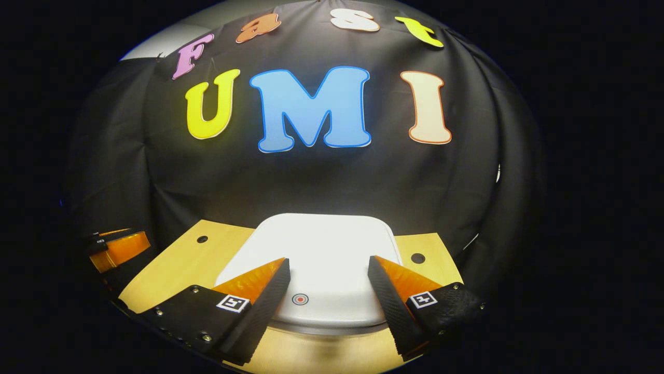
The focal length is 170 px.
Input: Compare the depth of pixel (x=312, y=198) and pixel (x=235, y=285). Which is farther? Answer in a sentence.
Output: Comparing pixel (x=235, y=285) and pixel (x=312, y=198), the more distant object is pixel (x=312, y=198).
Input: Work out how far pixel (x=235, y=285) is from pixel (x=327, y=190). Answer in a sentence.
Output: The segment joining pixel (x=235, y=285) and pixel (x=327, y=190) has a length of 44.9 cm.
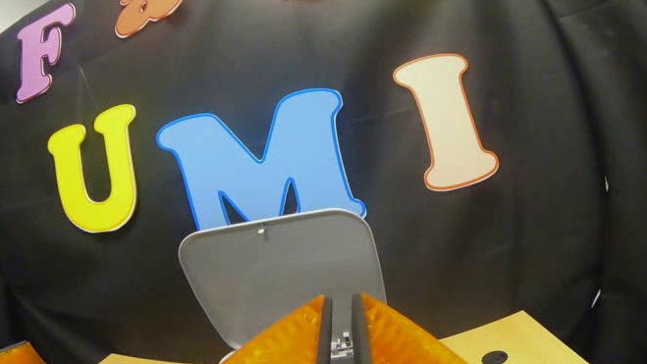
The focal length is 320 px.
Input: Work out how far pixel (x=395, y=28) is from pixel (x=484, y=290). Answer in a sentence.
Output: The segment joining pixel (x=395, y=28) and pixel (x=484, y=290) has a length of 66.1 cm.
